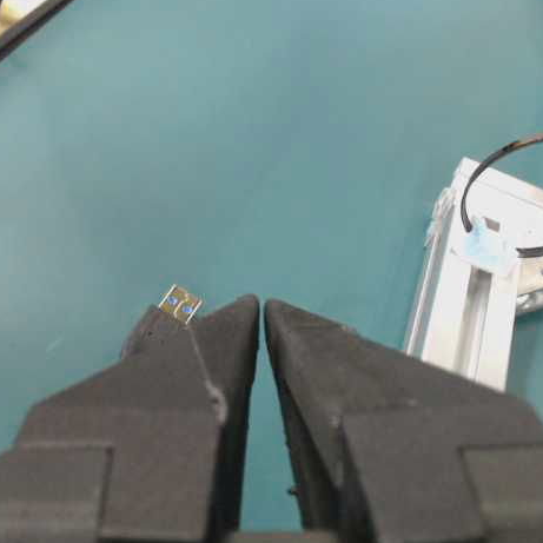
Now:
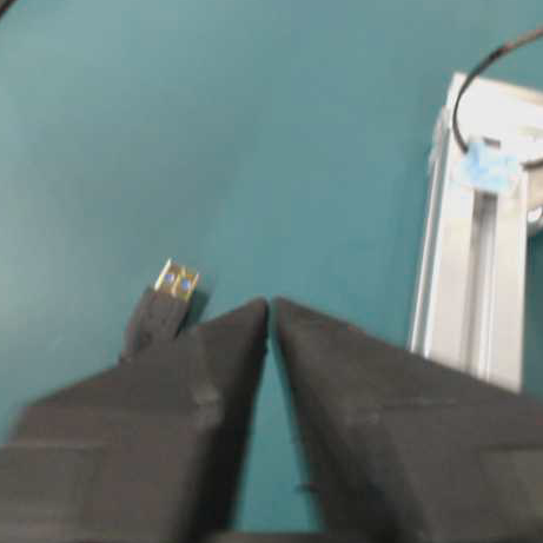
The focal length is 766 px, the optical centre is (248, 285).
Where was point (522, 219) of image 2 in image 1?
[512, 299]
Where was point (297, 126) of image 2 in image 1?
[309, 181]
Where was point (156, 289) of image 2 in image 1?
[158, 308]
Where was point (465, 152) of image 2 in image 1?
[469, 229]
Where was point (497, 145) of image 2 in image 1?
[496, 229]
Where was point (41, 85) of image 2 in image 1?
[71, 100]
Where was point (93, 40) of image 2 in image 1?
[126, 68]
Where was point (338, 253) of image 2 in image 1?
[334, 305]
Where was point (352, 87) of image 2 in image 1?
[364, 154]
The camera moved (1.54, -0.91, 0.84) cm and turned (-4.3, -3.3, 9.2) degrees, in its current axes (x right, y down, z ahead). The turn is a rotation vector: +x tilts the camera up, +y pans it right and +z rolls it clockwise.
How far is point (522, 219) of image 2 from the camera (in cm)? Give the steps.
Same point in image 1: (512, 299)
Lens distortion: small
With the camera's turn undone = (512, 299) rotated by (4.3, 3.3, -9.2) degrees = (557, 194)
Disparity in x = 557 - 522 = 35 px
Pixels from centre = 557 - 248 = 309 px
Depth = (focal length * move right - pixels from centre * move ahead) / disparity = (766 * 1.54 - 309 * 0.84) / 35 = (1179.64 - 259.56) / 35 = 920.08 / 35 = 26.3 cm
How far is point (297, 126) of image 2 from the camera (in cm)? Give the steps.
Same point in image 1: (309, 181)
Lens distortion: small
With the camera's turn undone = (309, 181) rotated by (4.3, 3.3, -9.2) degrees = (332, 109)
Disparity in x = 332 - 297 = 35 px
Pixels from centre = 332 - 248 = 84 px
Depth = (focal length * move right - pixels from centre * move ahead) / disparity = (766 * 1.54 - 84 * 0.84) / 35 = (1179.64 - 70.56) / 35 = 1109.08 / 35 = 31.7 cm
